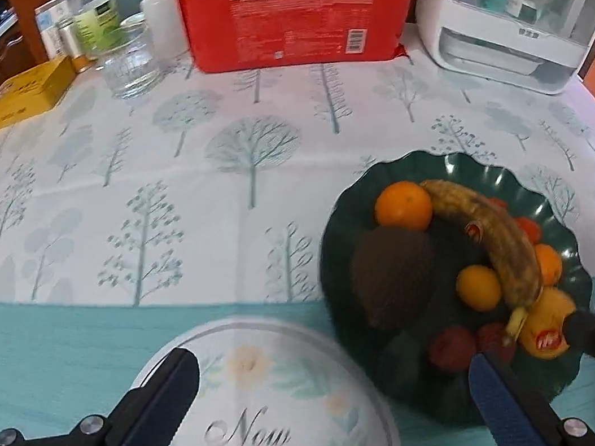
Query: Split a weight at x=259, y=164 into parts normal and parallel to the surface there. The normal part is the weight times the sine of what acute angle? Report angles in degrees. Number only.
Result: 90
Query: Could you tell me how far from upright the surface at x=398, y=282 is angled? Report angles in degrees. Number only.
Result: 69
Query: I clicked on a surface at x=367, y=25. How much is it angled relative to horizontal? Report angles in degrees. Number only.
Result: 82
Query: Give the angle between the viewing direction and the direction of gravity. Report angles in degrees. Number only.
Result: 34
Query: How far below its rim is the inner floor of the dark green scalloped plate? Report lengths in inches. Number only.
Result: 0.7
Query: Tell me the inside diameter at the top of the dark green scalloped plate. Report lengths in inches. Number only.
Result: 8.7
